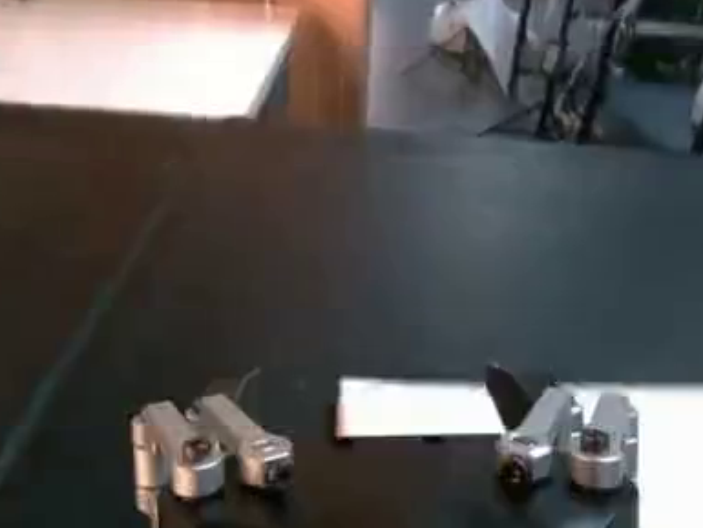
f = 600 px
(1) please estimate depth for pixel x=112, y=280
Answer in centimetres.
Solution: 41.6
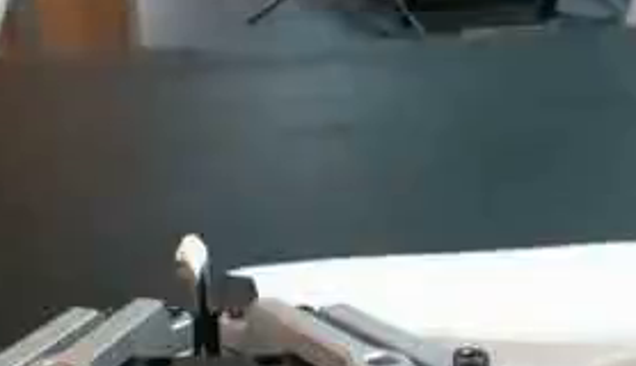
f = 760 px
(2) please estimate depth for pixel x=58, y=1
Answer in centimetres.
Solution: 110.6
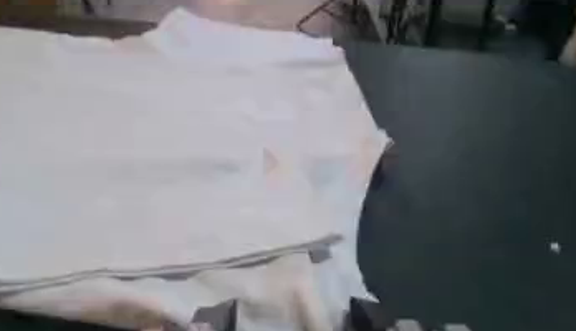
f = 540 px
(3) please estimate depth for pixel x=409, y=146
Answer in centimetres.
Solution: 38.9
